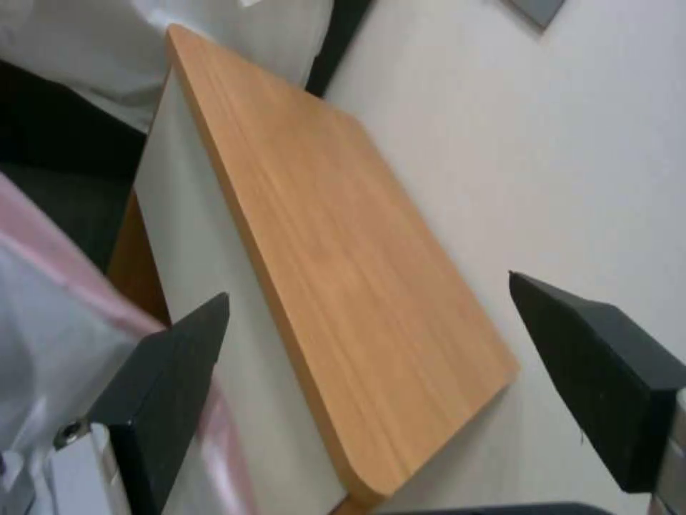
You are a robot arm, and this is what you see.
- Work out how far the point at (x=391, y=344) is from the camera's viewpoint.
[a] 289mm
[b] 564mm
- [a] 289mm
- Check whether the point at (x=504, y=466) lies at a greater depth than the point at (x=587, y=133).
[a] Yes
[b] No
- [a] Yes
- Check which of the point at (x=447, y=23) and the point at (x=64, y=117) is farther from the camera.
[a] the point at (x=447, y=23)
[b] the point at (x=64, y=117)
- [a] the point at (x=447, y=23)
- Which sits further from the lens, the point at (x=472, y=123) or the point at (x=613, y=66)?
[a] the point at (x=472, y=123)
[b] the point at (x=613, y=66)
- [a] the point at (x=472, y=123)
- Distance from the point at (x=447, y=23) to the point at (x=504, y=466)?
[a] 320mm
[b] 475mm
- [b] 475mm
